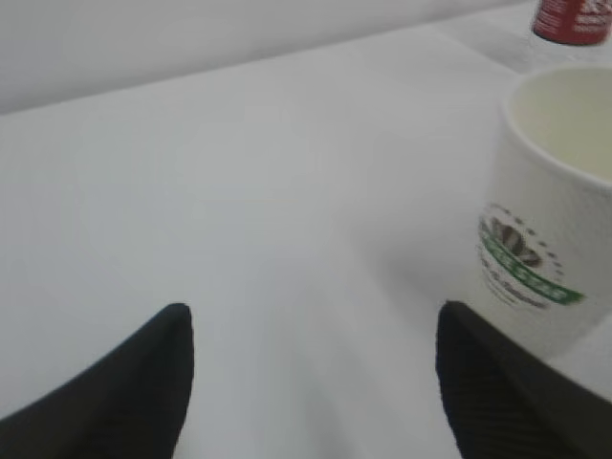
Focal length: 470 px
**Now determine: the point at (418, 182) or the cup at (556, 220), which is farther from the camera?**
Looks like the point at (418, 182).

